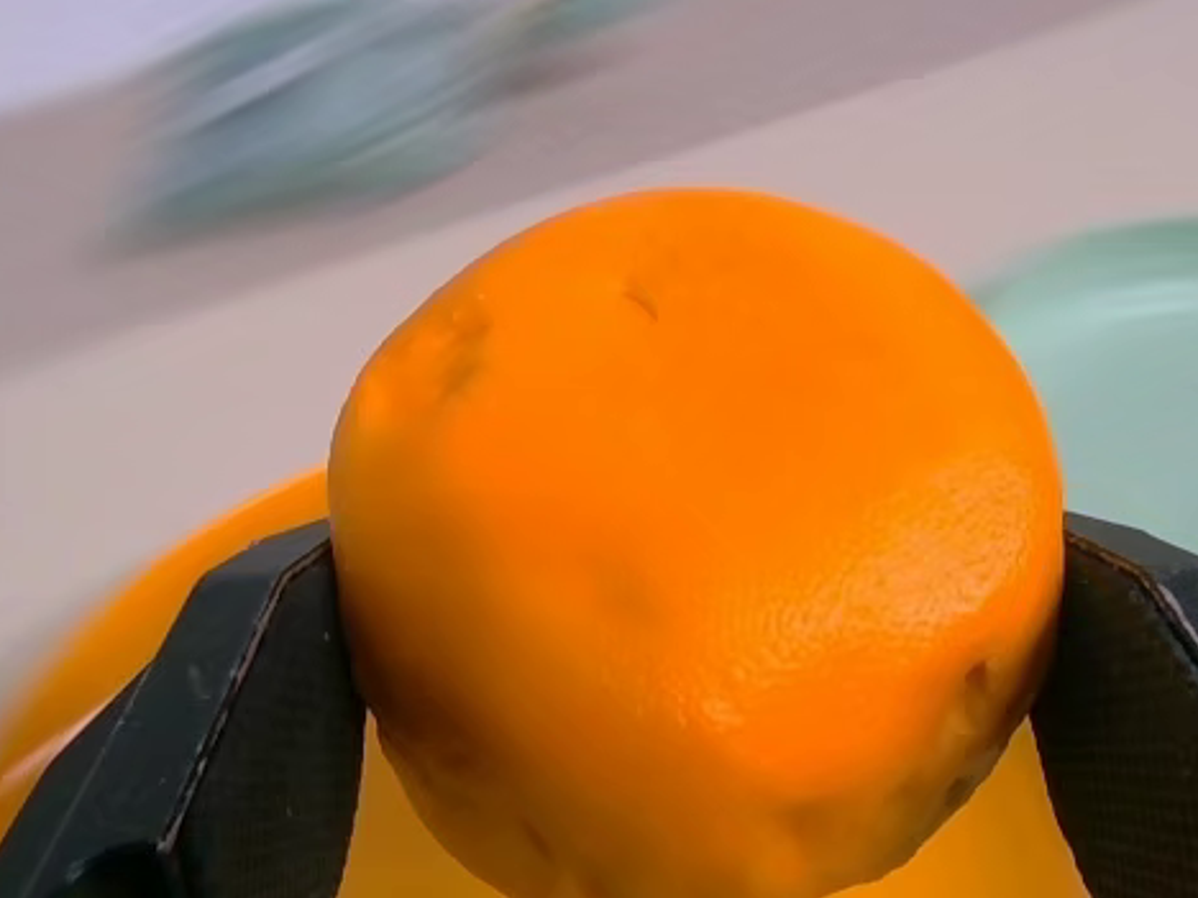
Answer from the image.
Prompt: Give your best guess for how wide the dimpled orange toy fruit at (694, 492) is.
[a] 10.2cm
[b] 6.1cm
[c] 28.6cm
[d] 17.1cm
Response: b

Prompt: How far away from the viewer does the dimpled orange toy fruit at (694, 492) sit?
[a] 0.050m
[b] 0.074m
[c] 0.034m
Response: b

